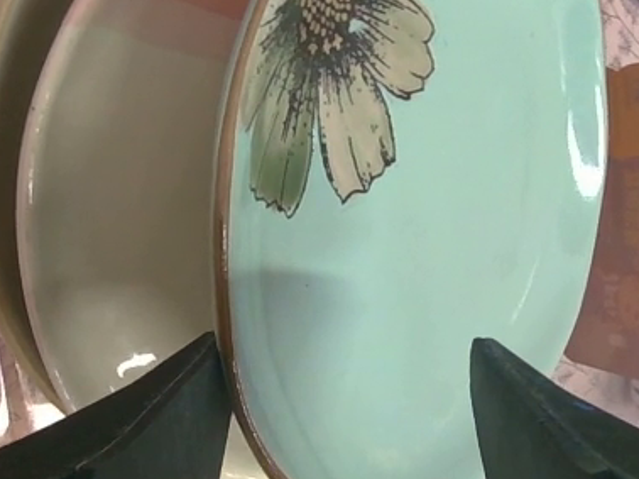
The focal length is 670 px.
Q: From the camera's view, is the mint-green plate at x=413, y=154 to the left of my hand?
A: No
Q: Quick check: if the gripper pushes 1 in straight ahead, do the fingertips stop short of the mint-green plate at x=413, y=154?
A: Yes
